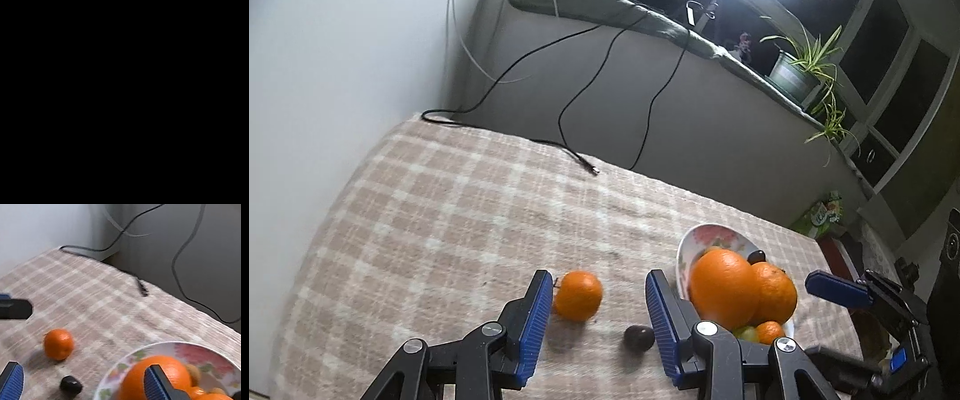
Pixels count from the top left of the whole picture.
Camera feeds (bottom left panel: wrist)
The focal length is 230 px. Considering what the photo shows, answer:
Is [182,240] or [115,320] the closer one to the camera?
[115,320]

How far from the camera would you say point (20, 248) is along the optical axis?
0.435m

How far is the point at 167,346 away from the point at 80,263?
25.5 centimetres

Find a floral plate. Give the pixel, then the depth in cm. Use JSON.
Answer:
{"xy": [220, 360], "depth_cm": 23.9}

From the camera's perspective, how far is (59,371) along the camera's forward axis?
0.831ft

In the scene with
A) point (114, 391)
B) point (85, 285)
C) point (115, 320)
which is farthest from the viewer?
point (85, 285)

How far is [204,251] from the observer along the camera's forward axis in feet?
1.819

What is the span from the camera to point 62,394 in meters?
0.231

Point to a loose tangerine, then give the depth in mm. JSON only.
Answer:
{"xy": [58, 344], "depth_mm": 253}

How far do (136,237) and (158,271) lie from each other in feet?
0.405

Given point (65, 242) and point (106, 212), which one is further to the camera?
point (106, 212)

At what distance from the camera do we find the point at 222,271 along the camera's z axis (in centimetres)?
54.9

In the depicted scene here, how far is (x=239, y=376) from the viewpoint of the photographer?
0.730 ft

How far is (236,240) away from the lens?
1.585ft

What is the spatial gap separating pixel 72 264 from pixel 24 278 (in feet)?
0.315

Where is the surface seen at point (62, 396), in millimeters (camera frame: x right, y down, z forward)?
(-61, 103, 229)

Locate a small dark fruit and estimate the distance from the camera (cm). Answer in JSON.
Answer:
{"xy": [70, 387], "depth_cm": 22.0}

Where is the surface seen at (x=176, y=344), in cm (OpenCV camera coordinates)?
(6.5, 4.7, 25.3)

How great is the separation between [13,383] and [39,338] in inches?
7.99

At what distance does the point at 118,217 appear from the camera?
2.174 feet
